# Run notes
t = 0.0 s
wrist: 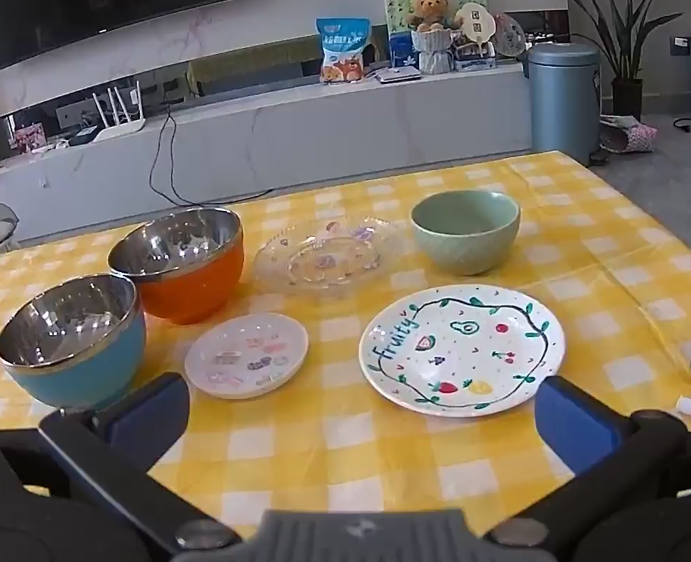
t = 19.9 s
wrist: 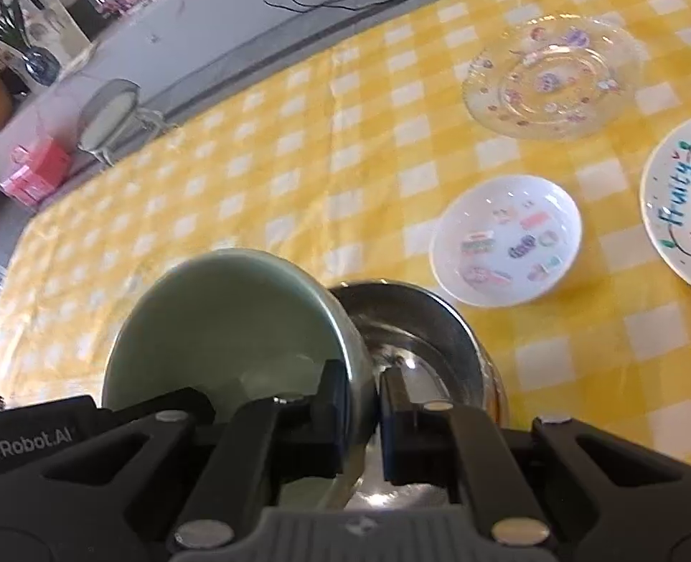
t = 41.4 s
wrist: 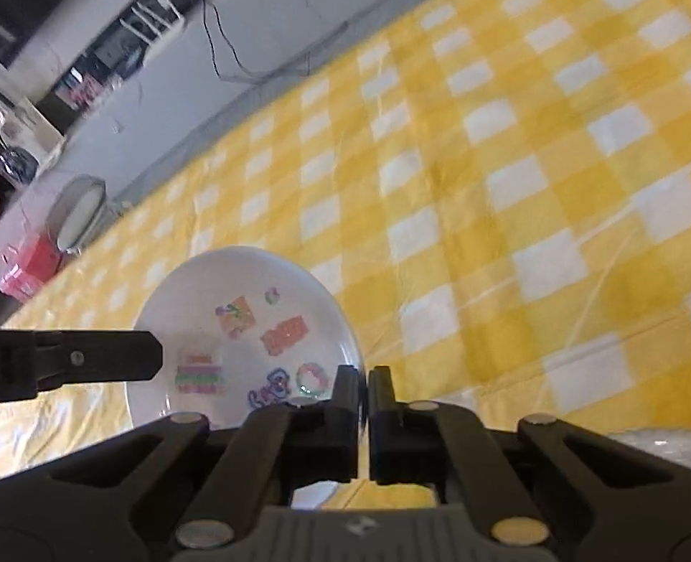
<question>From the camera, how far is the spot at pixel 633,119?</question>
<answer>about 0.243 m</answer>
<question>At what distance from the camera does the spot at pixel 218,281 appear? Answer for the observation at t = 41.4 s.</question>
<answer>about 0.179 m</answer>
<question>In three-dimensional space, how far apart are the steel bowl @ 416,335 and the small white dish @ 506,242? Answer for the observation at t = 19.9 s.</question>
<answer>about 0.137 m</answer>
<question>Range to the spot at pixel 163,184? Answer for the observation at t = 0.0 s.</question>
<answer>about 1.845 m</answer>
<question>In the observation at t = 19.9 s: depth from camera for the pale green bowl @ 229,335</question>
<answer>about 0.170 m</answer>
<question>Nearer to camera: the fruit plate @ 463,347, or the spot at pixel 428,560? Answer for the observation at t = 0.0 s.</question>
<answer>the spot at pixel 428,560</answer>
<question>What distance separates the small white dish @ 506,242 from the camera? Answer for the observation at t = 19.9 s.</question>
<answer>about 0.332 m</answer>
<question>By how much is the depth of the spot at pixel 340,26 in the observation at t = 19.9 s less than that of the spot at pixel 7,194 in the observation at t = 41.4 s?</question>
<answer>0.759 m</answer>
